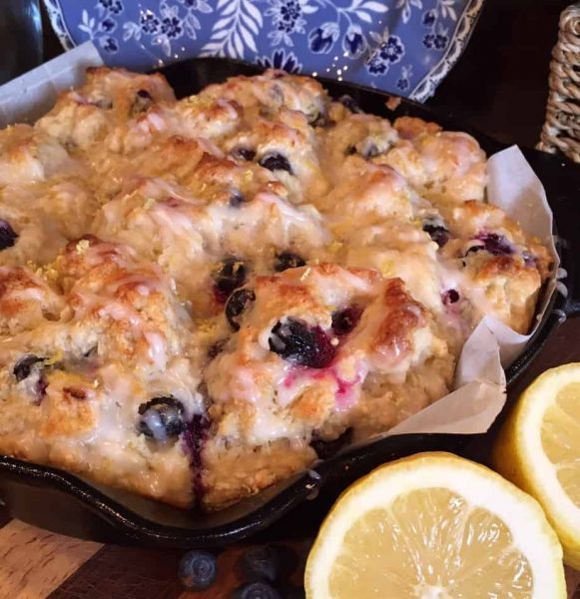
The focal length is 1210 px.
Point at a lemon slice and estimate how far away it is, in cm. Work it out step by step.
Pixel: (434, 537)
Edges: (318, 537), (556, 537)
Span in the image = 556 - 318 = 238 px
Real span ≈ 6.0 cm
Distance = focal length · real span / span in the image = 1210 · 6.0 / 238 = 30.5 cm
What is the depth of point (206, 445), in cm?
32.7
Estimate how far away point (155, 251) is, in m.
0.358
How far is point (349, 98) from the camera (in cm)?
43.8
